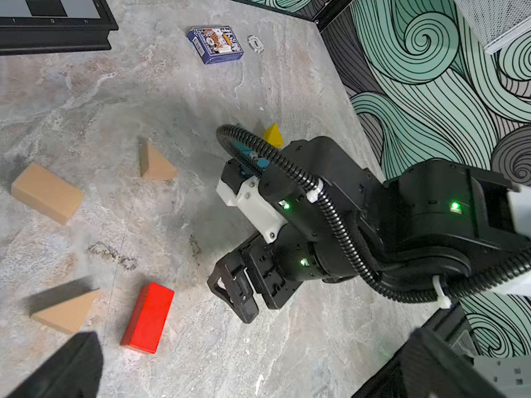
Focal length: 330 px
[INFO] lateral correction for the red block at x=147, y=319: left
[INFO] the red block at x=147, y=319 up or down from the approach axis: down
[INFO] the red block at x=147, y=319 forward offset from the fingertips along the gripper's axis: 16.4 cm
